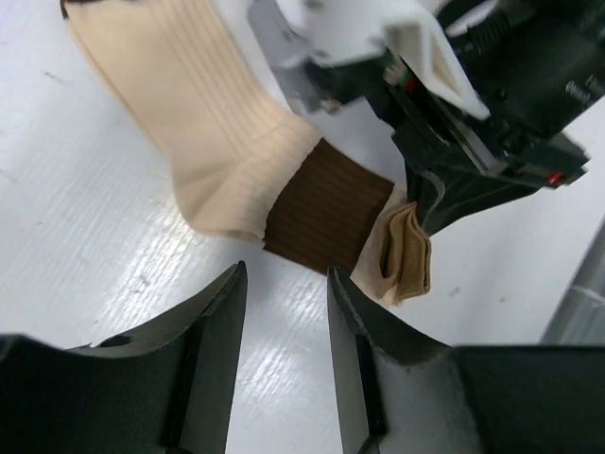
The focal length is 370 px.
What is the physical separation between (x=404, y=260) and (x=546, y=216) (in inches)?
5.40

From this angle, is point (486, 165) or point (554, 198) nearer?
point (486, 165)

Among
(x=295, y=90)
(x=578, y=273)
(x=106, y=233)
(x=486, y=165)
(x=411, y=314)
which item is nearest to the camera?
(x=295, y=90)

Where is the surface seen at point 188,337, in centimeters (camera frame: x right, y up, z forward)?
(-2.4, -2.3, 7.8)

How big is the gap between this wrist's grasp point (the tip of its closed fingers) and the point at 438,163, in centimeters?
7.3

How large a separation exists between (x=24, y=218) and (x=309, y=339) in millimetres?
192

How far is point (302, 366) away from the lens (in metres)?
0.249

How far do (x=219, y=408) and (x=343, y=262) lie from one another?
160 mm

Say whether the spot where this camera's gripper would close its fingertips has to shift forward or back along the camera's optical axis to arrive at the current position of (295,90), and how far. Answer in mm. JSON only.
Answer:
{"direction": "back", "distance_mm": 41}

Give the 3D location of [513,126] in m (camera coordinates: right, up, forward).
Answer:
(0.074, 0.036, 0.127)

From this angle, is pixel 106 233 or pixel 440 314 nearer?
pixel 106 233

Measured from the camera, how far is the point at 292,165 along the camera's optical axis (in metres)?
0.244

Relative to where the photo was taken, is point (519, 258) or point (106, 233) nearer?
point (106, 233)

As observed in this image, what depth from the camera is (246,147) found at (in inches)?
9.34

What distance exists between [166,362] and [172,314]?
0.109 ft

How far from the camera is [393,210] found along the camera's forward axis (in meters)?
0.257

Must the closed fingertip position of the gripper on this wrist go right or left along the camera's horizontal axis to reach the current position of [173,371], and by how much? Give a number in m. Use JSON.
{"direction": "left", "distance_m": 0.016}

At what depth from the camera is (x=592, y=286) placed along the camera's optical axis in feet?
0.943

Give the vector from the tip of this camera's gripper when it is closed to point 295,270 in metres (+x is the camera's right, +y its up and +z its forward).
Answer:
(0.002, -0.010, 0.098)

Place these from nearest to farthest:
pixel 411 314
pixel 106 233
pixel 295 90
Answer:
pixel 295 90
pixel 106 233
pixel 411 314

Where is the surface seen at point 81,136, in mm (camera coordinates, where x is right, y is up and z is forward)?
(-134, 57, 223)

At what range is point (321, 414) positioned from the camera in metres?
0.252

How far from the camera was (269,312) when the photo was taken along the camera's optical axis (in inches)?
9.64

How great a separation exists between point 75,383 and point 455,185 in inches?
7.36

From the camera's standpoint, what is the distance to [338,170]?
249 mm

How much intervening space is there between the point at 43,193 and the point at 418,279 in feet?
0.759

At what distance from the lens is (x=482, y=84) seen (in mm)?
141
